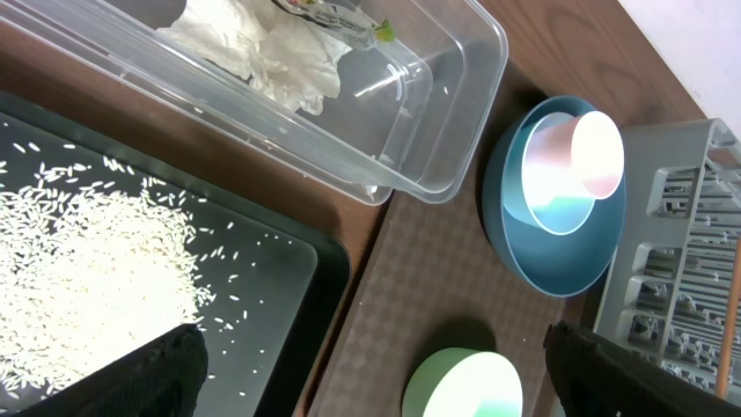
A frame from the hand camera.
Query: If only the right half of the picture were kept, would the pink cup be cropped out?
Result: no
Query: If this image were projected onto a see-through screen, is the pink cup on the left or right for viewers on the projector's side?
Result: right
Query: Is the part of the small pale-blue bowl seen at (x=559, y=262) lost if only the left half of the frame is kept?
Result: yes
